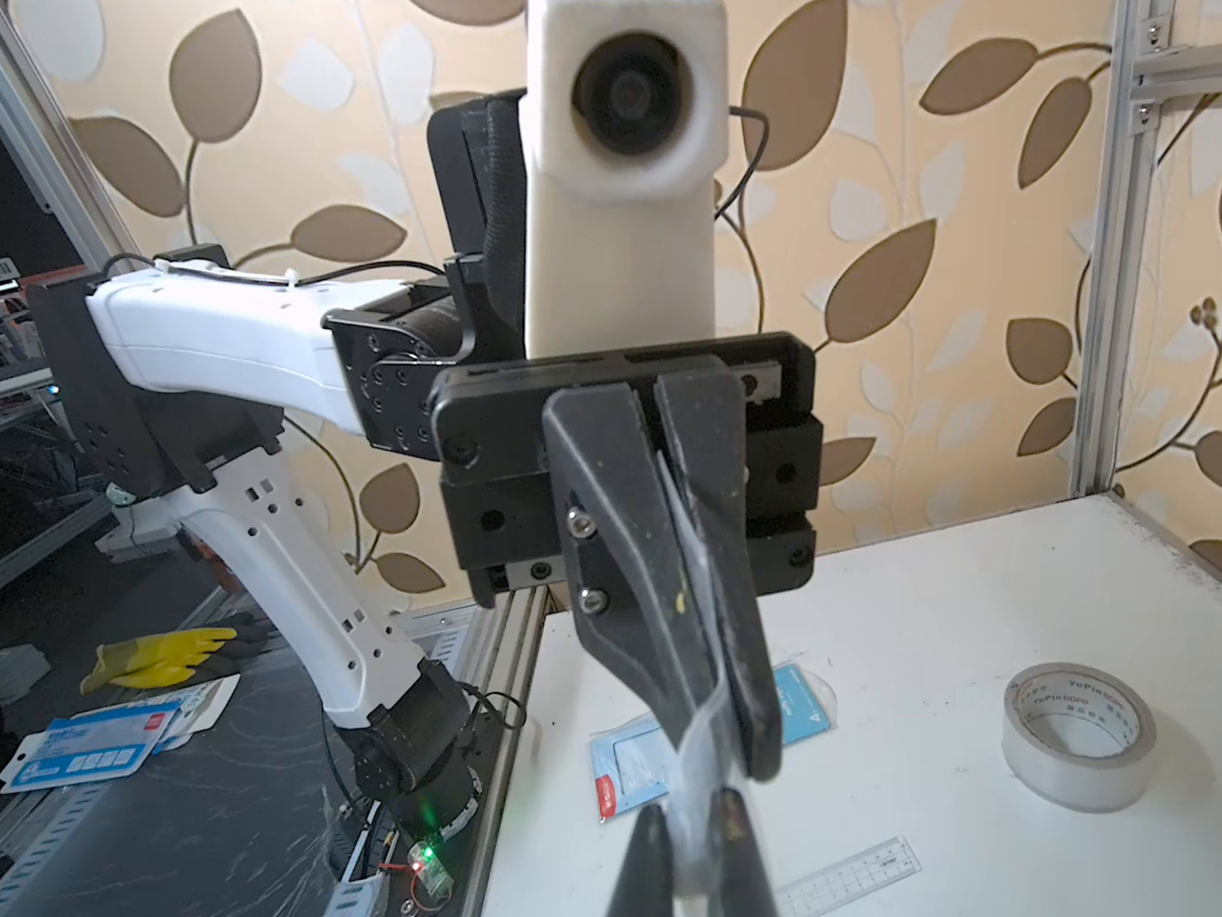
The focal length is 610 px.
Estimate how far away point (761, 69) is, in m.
0.590
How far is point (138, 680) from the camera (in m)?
0.823
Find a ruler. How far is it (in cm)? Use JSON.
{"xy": [884, 863], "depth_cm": 44.0}
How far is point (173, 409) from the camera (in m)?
0.345
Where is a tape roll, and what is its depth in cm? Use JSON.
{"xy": [1053, 694], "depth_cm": 48.9}
